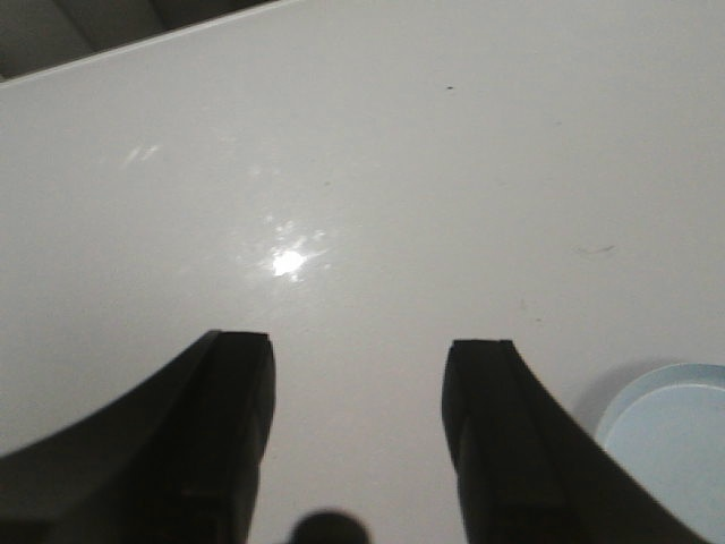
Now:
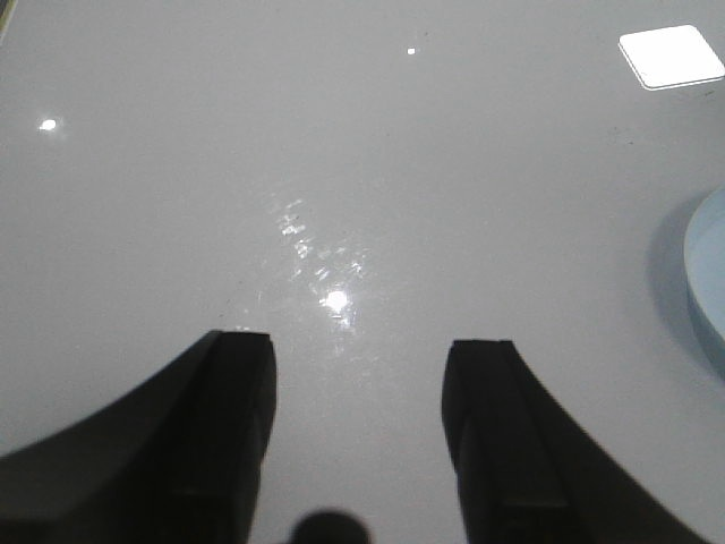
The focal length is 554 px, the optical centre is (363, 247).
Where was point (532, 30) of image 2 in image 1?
[449, 172]
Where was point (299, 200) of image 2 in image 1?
hidden
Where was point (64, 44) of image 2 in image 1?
out of view
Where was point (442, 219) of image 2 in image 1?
[375, 435]
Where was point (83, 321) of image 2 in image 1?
out of view
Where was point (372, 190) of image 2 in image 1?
[304, 402]
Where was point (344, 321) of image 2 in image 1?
out of view
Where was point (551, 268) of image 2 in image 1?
hidden
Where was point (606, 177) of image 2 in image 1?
hidden
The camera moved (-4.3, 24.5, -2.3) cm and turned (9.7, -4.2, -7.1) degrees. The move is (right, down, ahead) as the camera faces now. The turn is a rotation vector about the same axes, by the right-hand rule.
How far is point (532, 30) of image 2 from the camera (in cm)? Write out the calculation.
Match in image 1: (449, 172)
Lens distortion: small
Corrected for the turn = (449, 172) rotated by (-9.7, 4.2, 7.1) degrees = (493, 279)
Shift in y = 279 - 30 = 249 px
Pixels from centre = 279 - 247 = 32 px
Depth = (focal length * move down - pixels from centre * move ahead) / shift = (554 * 24.5 - 32 * (-2.3)) / 249 = (13573 - (-73.6)) / 249 = 13646.6 / 249 = 54.8 cm
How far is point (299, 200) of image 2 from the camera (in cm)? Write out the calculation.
Match in image 1: hidden, so can't triangulate
Depth by eye ≈ 45.9 cm
